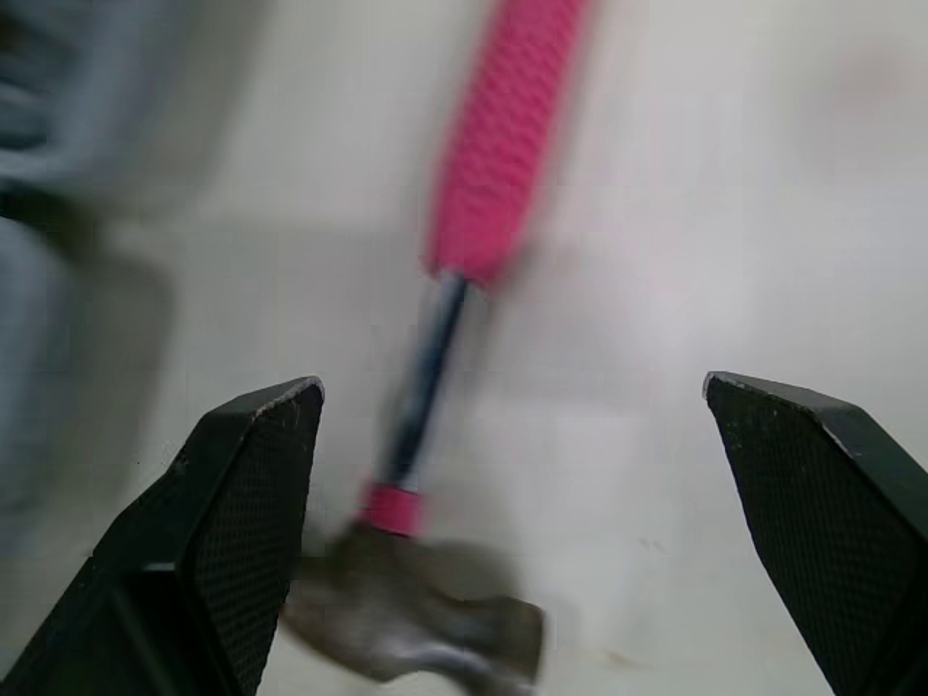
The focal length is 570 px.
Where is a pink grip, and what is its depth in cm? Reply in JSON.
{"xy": [511, 105], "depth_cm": 12.9}
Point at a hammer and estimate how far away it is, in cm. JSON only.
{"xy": [363, 605], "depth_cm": 11.4}
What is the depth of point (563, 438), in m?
0.121
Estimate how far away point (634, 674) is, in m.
0.113
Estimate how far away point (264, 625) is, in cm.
7.2
